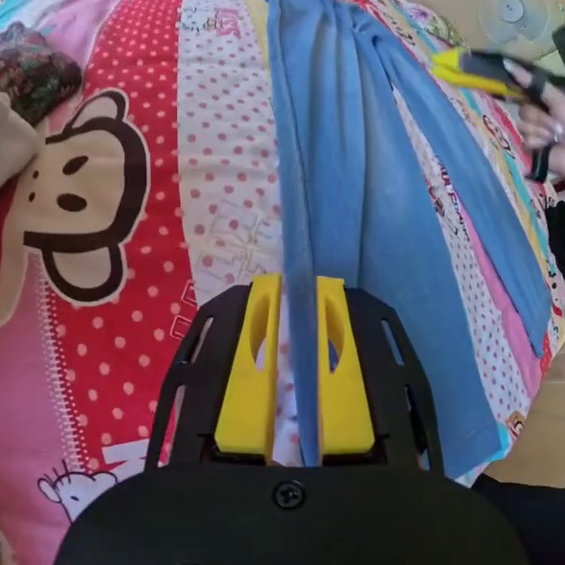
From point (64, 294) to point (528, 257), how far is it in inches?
27.00

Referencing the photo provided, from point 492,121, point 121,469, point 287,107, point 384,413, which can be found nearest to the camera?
point 384,413

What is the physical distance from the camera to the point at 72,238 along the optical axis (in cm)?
16.2

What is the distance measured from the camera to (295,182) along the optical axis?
232mm

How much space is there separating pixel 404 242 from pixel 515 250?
0.33m

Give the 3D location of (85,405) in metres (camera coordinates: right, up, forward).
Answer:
(-0.131, -0.080, 0.141)

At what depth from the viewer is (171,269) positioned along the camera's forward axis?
0.18 m

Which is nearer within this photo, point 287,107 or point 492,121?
point 287,107

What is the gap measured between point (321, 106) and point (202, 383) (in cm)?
30.3

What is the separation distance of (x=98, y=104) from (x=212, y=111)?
0.369 ft

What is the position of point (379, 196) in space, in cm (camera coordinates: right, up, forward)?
(9.9, 8.9, 26.0)

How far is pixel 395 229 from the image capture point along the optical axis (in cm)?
25.7

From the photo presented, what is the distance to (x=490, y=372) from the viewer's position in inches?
11.00

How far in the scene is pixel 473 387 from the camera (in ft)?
0.78

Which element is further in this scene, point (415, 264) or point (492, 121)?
point (492, 121)

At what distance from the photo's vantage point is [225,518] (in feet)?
0.13

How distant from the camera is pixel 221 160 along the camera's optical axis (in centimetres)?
21.7

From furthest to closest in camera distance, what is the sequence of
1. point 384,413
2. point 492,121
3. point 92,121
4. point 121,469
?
point 492,121, point 92,121, point 121,469, point 384,413

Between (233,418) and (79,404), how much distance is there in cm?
14.8

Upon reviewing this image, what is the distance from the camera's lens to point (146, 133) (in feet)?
0.65

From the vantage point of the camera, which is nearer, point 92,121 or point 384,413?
point 384,413

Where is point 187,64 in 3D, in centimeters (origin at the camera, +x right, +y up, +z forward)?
(-10.8, 23.7, 23.0)

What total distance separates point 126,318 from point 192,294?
0.159 ft
